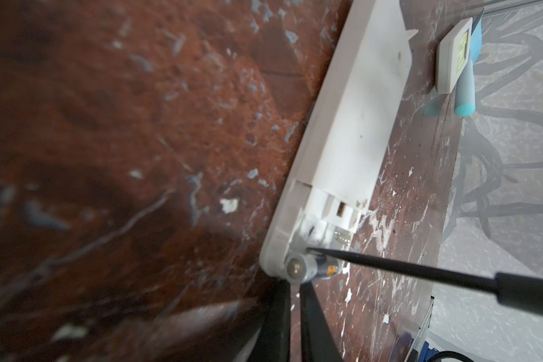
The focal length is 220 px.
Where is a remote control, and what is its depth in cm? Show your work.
Position in the image: (355, 111)
Endpoints: (294, 284), (399, 0)
Size in the image = sqrt((399 - 294)^2 + (284 - 0)^2) = 303 px
Physical size: about 12.9 cm
Depth = focal length * physical size / size in the image = 220 * 12.9 / 303 = 9.4 cm
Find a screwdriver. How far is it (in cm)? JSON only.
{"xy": [404, 270], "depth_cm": 7.8}
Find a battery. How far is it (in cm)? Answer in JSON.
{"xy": [308, 265], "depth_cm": 7.8}
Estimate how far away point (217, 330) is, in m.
0.074
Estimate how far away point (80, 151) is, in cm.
4.3
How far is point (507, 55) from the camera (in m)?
0.523
